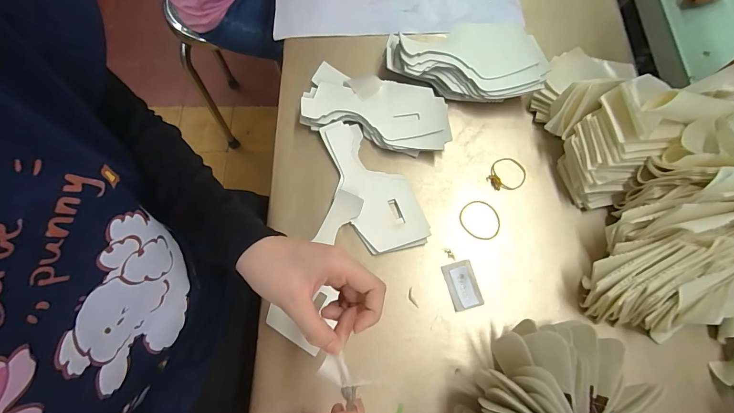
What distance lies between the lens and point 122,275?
0.273m

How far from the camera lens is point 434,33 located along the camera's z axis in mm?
506

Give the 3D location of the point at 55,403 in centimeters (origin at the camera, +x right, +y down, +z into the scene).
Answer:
(-22.0, 13.9, 23.9)

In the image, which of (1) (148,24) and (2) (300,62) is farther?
(1) (148,24)

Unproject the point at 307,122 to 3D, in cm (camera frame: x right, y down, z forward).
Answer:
(-8.0, -11.1, 45.0)

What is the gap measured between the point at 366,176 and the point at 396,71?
0.151m

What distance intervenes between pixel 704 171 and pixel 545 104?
182 mm

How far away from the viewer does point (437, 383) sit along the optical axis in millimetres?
367

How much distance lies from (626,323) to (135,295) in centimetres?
50.4

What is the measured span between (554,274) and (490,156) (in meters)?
0.167

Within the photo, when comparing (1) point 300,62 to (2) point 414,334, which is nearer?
(2) point 414,334

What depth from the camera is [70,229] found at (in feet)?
0.756

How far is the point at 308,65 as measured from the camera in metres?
0.500

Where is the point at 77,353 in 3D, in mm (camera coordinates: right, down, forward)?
(-217, 110, 254)

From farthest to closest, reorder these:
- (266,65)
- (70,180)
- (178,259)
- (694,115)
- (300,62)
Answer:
(266,65) → (300,62) → (694,115) → (178,259) → (70,180)

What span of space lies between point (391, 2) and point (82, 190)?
19.11 inches

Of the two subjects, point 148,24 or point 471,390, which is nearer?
point 471,390

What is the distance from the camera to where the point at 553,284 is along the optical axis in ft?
1.320

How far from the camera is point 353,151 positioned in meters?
0.450

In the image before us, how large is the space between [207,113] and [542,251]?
1.202 metres

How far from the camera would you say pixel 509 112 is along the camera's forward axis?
474 mm

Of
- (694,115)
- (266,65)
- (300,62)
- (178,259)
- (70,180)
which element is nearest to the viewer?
(70,180)

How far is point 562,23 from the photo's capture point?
1.698 feet
